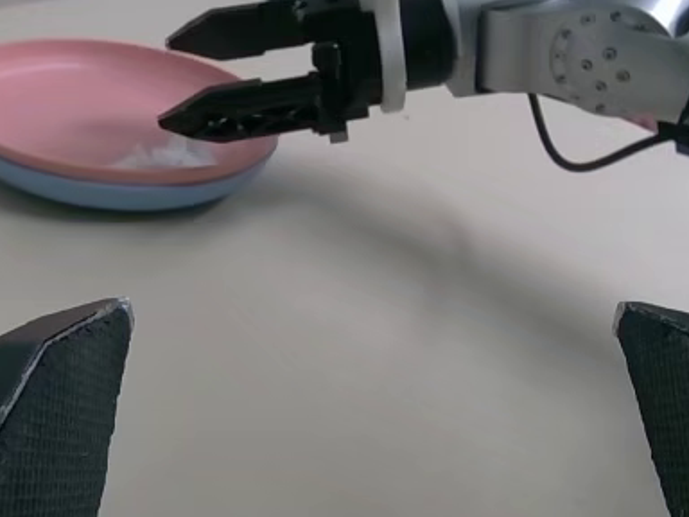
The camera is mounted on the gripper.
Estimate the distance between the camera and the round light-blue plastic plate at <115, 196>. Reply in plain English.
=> Depth: 0.333 m.
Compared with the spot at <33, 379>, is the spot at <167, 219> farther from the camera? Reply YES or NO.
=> YES.
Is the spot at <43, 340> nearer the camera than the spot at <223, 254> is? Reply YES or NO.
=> YES.
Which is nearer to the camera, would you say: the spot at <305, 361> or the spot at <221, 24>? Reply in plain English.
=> The spot at <305, 361>, it seems.
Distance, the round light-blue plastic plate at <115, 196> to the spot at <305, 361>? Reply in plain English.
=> approx 0.126 m
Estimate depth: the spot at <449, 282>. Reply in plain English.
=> Roughly 0.367 m from the viewpoint.
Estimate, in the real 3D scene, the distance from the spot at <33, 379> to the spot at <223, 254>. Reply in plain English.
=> 0.273 m or so.
